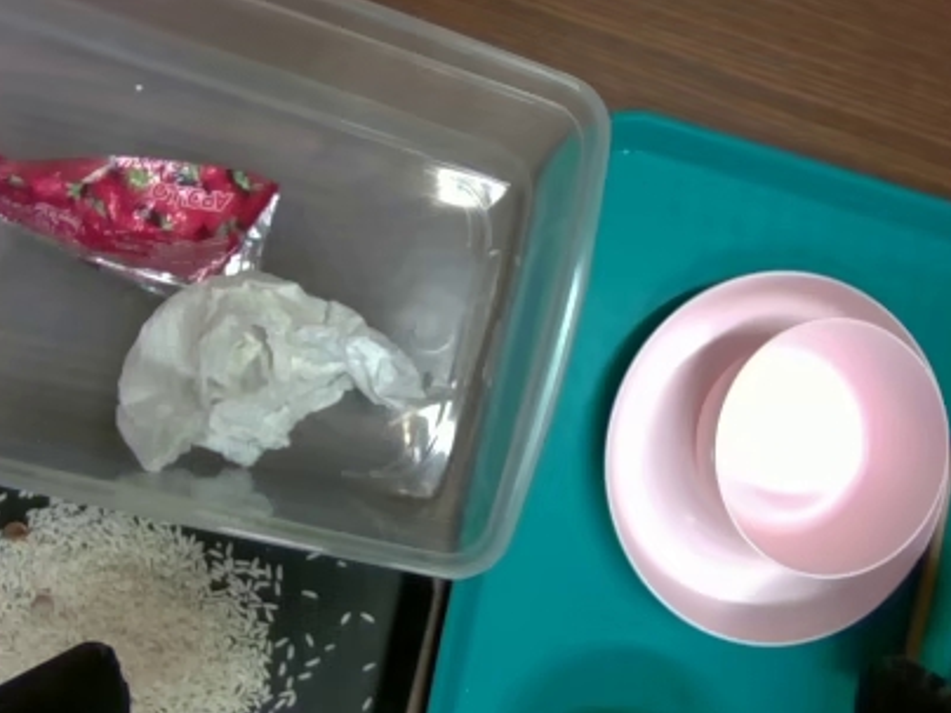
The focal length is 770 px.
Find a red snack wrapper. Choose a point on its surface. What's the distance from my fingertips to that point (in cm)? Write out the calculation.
Where the fingertips would meet: at (488, 686), depth ≈ 9.5 cm
Red snack wrapper: at (158, 217), depth ≈ 32.5 cm
Ahead = object depth − fingertip depth = 32.5 − 9.5 = 23.0 cm
Right of the fingertips ≈ -14.3 cm
Down from the fingertips ≈ -11.8 cm
Distance = √(ahead² + right² + down²) = √(23.0² + (-14.3)² + (-11.8)²) = 29.5 cm
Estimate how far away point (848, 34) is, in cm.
40.5
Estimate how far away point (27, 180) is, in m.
0.298
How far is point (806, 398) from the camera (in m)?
0.399
